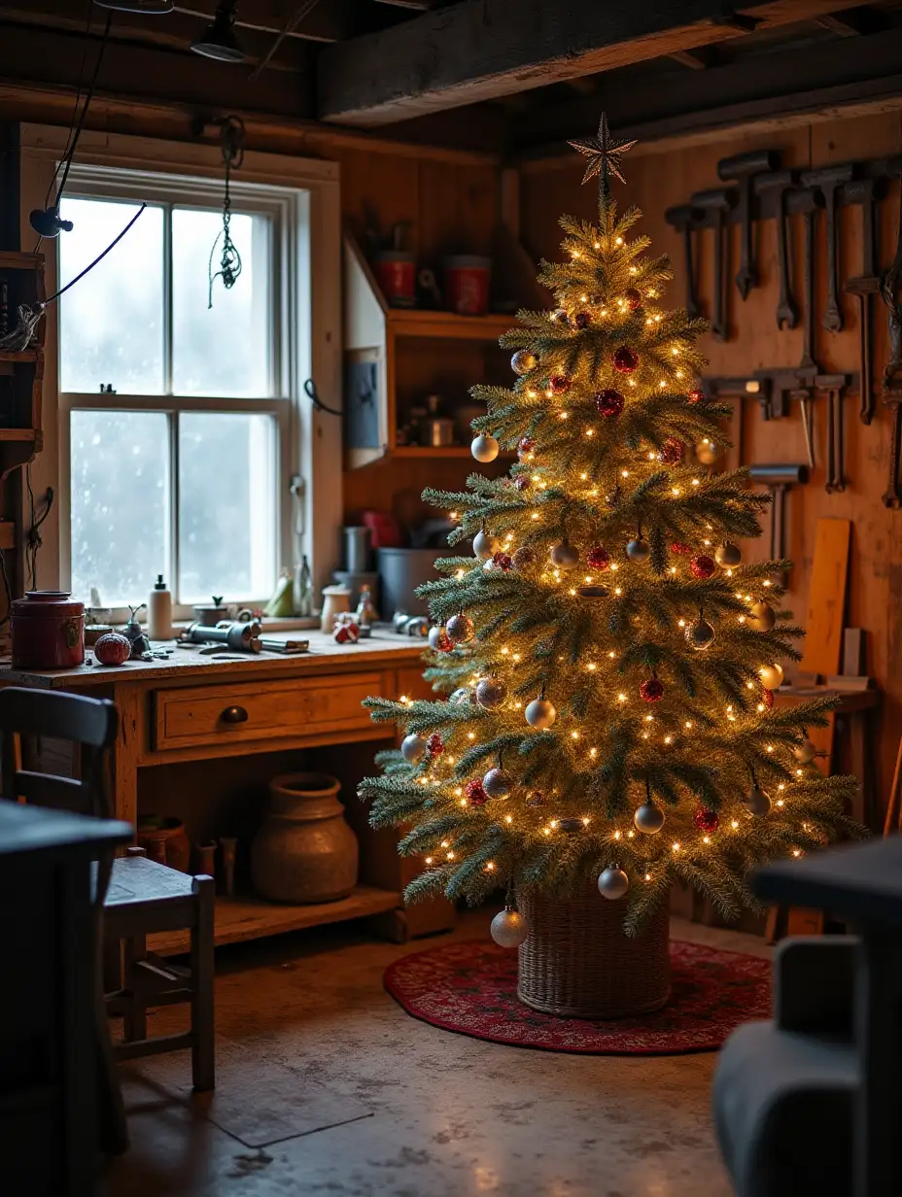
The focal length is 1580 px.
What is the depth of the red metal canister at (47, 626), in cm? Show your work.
Endpoints: (47, 591), (47, 670)
Physical span: about 21.0 cm
Span in the image = 670 - 591 = 79 px
Distance = focal length * physical span / span in the image = 1580 * 21.0 / 79 = 420.0 cm
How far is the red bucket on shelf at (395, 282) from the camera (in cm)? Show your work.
Endpoints: (395, 251), (395, 307)
Physical span: about 18.5 cm
Span in the image = 307 - 251 = 56 px
Distance = focal length * physical span / span in the image = 1580 * 18.5 / 56 = 522.0 cm
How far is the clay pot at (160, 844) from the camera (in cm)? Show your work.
Endpoints: (174, 817), (174, 869)
Physical span: about 14.9 cm
Span in the image = 869 - 817 = 52 px
Distance = focal length * physical span / span in the image = 1580 * 14.9 / 52 = 452.7 cm
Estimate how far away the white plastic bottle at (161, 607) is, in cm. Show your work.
Endpoints: (159, 574), (159, 640)
Physical span: about 19.9 cm
Span in the image = 640 - 574 = 66 px
Distance = focal length * physical span / span in the image = 1580 * 19.9 / 66 = 476.4 cm
